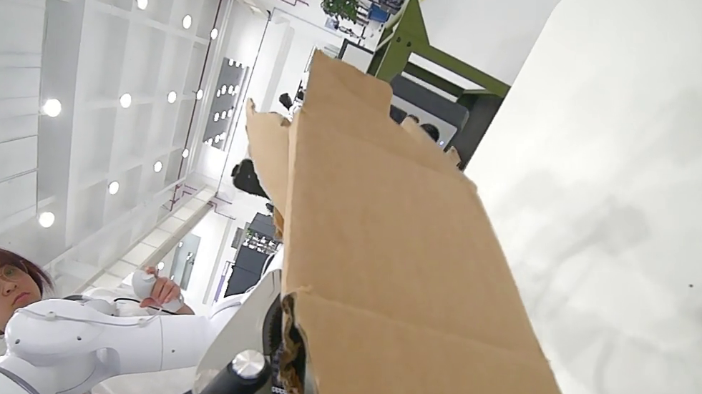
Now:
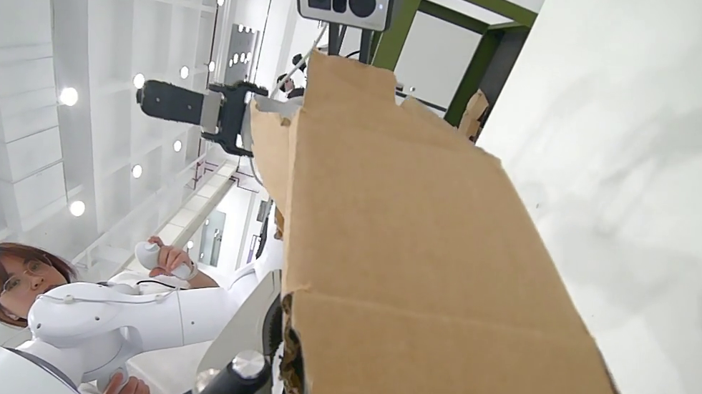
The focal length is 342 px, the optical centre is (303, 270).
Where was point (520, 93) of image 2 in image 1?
[491, 156]
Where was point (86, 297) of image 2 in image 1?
[69, 315]
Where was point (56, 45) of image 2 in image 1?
[46, 57]
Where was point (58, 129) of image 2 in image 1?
[36, 138]
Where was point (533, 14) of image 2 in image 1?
[506, 86]
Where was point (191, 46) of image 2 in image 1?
[181, 73]
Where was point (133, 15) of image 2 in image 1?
[127, 37]
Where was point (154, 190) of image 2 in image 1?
[130, 208]
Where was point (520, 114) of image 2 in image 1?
[490, 175]
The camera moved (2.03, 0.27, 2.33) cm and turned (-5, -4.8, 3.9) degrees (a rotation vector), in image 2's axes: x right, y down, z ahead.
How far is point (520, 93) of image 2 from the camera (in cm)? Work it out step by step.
Match in image 1: (491, 156)
Lens distortion: too large to triangulate
Depth by eye ≈ 44.2 cm
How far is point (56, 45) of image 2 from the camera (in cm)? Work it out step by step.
Match in image 1: (46, 57)
Lens distortion: too large to triangulate
Depth by eye ≈ 398.6 cm
